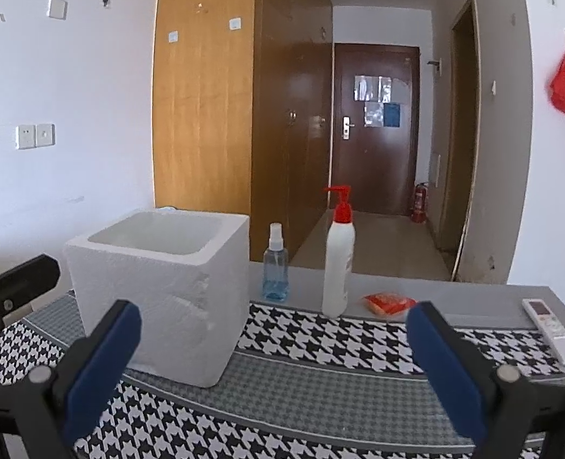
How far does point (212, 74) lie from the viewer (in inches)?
57.51

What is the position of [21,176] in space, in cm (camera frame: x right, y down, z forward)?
(-95.4, -17.7, 92.2)

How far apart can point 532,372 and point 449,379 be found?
41.1 cm

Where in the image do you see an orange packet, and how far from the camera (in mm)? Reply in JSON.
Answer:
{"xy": [389, 305], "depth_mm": 487}

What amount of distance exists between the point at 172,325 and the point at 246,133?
1.317 meters

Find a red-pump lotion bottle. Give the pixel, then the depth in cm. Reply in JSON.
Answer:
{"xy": [337, 258], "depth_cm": 46.6}

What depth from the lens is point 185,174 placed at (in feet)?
5.450

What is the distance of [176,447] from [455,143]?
9.316 ft

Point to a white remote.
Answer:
(551,331)

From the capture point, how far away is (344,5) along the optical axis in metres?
3.267

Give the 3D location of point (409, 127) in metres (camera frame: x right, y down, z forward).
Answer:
(1.481, -1.163, 3.522)

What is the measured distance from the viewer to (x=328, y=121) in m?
3.568

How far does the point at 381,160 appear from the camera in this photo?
3723mm

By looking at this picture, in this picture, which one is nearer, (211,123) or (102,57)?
(102,57)

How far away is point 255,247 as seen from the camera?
1734 mm

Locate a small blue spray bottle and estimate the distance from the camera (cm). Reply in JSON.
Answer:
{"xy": [275, 263], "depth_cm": 52.9}

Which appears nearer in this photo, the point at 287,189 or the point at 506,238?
the point at 506,238

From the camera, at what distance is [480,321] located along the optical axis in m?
0.457

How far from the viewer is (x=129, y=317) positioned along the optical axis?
0.320 feet

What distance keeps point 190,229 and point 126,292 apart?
15.6 centimetres

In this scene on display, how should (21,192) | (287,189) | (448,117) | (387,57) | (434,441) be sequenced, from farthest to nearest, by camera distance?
1. (387,57)
2. (448,117)
3. (287,189)
4. (21,192)
5. (434,441)
